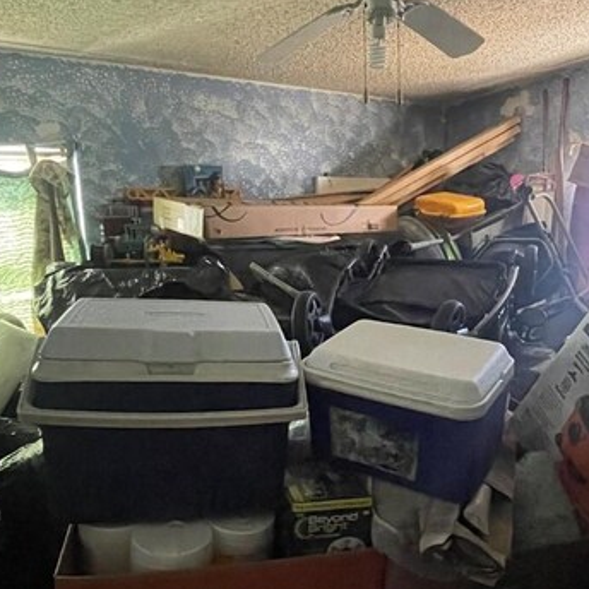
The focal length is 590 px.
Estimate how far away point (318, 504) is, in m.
0.929
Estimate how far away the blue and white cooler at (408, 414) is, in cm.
95.0
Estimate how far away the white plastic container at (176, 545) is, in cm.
89.3
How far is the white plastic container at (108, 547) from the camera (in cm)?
90.4
